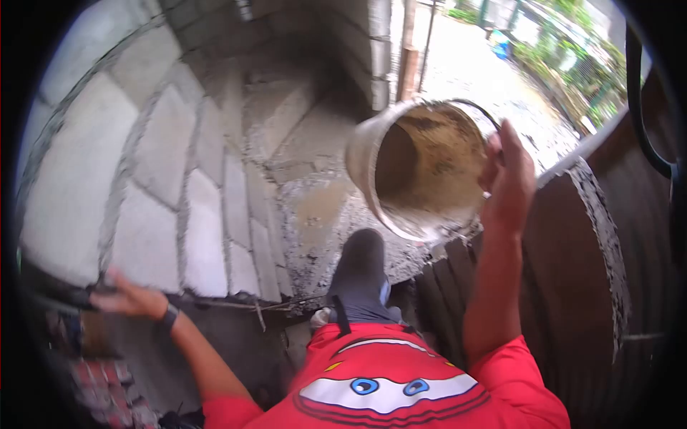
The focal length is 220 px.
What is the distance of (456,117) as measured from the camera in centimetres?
42.2

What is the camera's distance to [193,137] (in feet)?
1.79

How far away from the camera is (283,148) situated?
124.1 centimetres

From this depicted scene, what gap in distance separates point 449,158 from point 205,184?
76.9 centimetres

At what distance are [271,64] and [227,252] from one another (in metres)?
1.25

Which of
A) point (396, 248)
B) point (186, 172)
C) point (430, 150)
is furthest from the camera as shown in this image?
point (396, 248)

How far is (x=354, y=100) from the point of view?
1.37m

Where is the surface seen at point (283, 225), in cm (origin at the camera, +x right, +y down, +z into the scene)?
(-41.6, 6.6, 132.3)

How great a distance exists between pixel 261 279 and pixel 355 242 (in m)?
0.47

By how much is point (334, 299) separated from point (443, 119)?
20.73 inches

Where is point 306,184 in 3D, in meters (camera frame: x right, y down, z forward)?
(-0.287, -0.204, 1.425)

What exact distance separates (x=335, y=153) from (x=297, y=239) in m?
0.59

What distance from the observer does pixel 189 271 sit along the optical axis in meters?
0.42

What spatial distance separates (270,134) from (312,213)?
0.55m

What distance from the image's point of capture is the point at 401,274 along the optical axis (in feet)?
4.00

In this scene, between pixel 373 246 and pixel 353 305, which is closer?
pixel 353 305

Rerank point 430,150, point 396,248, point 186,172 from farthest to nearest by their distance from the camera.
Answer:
point 396,248
point 430,150
point 186,172

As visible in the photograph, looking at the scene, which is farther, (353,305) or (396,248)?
(396,248)

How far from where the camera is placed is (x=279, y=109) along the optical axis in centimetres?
116.9

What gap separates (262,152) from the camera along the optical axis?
115.8 centimetres

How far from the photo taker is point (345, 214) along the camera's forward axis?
137.3cm

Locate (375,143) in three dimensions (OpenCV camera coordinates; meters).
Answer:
(0.043, -0.126, 0.368)

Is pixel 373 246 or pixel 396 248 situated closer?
pixel 373 246
